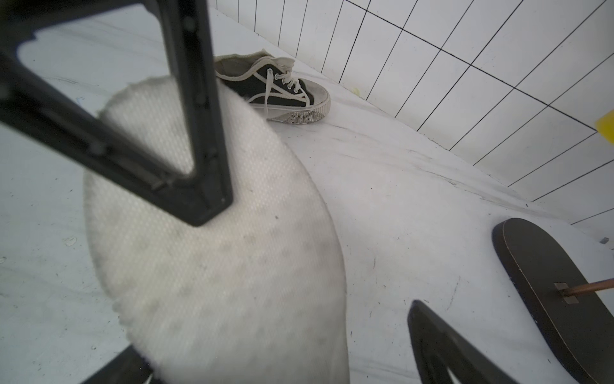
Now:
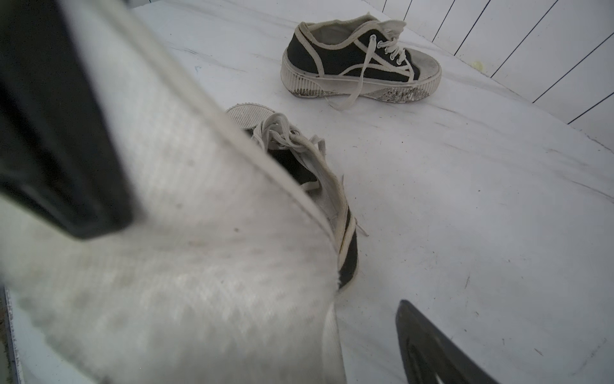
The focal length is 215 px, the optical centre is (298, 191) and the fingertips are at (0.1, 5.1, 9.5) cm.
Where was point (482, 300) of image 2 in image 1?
[386, 274]
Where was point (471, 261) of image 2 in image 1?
[374, 245]
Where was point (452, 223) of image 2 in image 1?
[356, 218]
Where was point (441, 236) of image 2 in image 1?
[351, 231]
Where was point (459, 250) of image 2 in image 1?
[365, 239]
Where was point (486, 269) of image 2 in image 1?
[385, 249]
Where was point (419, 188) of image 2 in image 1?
[328, 194]
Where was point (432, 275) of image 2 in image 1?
[349, 265]
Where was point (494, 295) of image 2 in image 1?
[393, 268]
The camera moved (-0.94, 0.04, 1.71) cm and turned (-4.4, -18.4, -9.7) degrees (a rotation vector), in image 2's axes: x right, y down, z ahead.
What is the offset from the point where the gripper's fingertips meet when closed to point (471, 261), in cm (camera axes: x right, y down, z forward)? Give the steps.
In image 1: (374, 245)
Lens distortion: small, but non-square pixels can throw off triangulation
Depth by eye ≈ 24.0 cm
Right of the camera ≈ 19.4 cm
Down from the camera ≈ 7.3 cm
From the fingertips = (right, down, depth) - fingertips = (19.4, 7.3, 24.0) - (0.1, 5.1, 9.5) = (19.3, 2.2, 14.5) cm
Between the fingers? no
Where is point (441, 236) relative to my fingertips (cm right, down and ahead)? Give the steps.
In image 1: (351, 231)
Lens distortion: small
Corrected for the turn = (351, 231) rotated by (4.4, 18.4, 9.7) degrees = (424, 234)
Disparity in x = 424 - 441 = -17 px
Pixels from centre = 424 - 298 = 126 px
Depth = (focal length * move right - pixels from centre * move ahead) / disparity = (215 * (-0.94) - 126 * 1.71) / (-17) = (-202.1 - 215.46) / (-17) = -417.56 / (-17) = 24.6 cm
Right of the camera ≈ 16.5 cm
Down from the camera ≈ 4.8 cm
From the fingertips = (right, down, depth) - fingertips = (16.5, 4.8, 24.6) - (0.1, 5.1, 9.5) = (16.4, -0.3, 15.1) cm
Between the fingers? no
